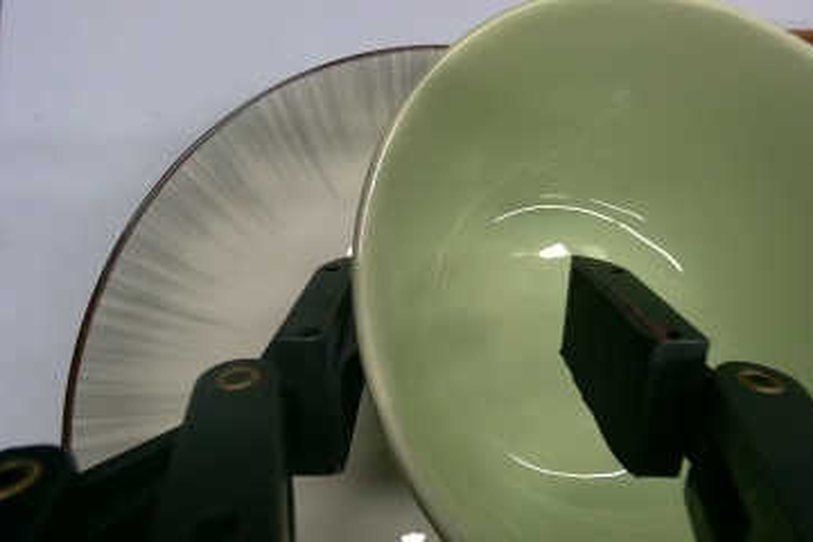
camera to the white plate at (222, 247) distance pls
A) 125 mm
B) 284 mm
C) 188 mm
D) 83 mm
A
